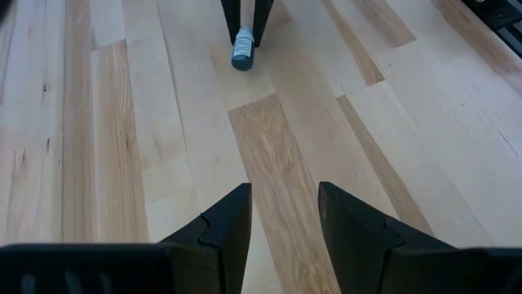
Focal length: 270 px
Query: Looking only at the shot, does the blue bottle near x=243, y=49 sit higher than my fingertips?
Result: Yes.
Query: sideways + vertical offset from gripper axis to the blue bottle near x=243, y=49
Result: The gripper should go 2.7 cm to the left and 5.9 cm up.
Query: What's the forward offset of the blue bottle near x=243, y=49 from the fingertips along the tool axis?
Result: It's 14.2 cm.
